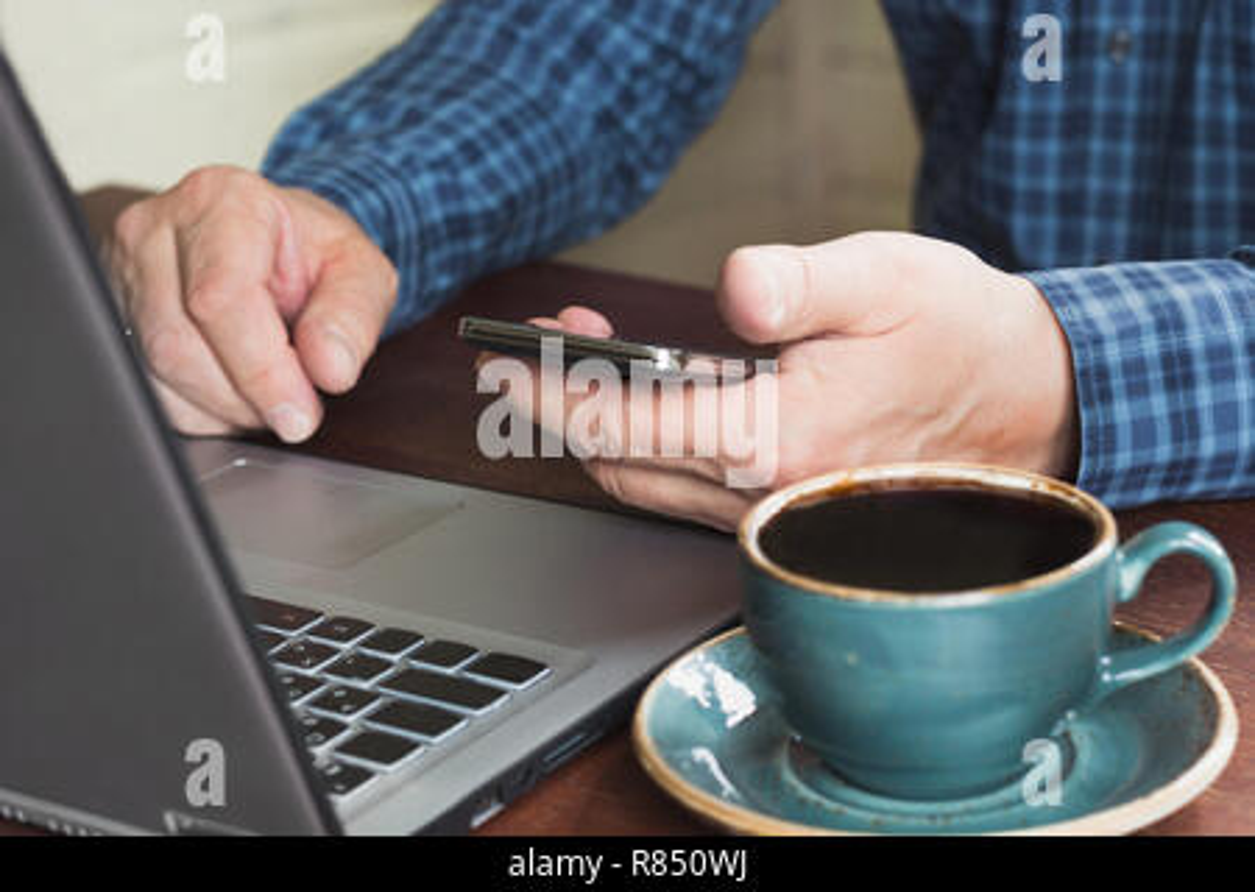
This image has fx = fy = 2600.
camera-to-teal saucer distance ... 0.74m
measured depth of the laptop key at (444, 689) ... 0.79m
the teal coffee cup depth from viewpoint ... 0.70m
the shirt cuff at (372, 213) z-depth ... 1.27m
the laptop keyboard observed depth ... 0.79m
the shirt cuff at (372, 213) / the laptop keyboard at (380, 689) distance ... 0.51m
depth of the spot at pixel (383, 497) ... 0.98m
